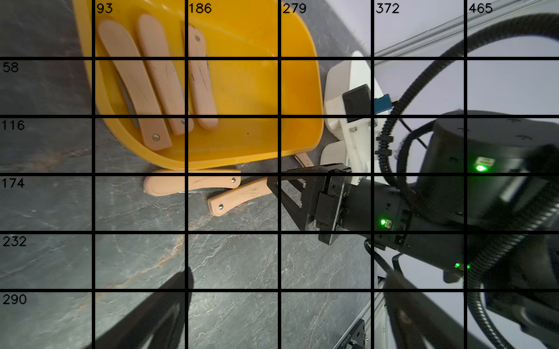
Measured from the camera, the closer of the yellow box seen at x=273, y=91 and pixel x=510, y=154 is pixel x=510, y=154.
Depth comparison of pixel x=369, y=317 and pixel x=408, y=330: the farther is pixel x=369, y=317.
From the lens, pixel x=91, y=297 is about 15.1 centimeters away.
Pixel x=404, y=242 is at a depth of 15.1 centimeters.
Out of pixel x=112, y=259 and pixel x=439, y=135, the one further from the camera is pixel x=112, y=259.
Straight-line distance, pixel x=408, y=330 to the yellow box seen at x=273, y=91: 28.9 centimeters.
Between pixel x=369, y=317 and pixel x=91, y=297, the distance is 64.1 centimeters.
